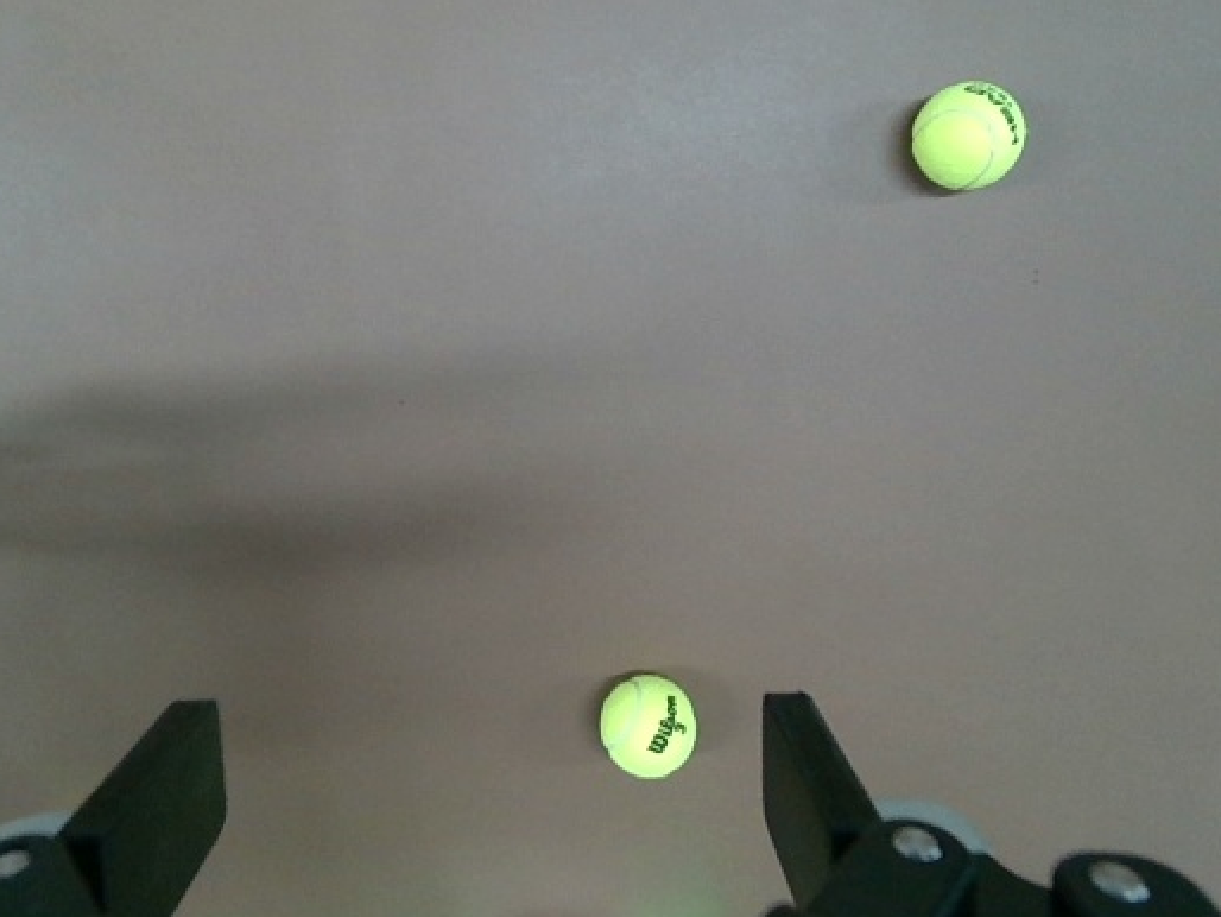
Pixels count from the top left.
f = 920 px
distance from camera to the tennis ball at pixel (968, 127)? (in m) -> 0.566 m
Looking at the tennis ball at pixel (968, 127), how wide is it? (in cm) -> 6.7 cm
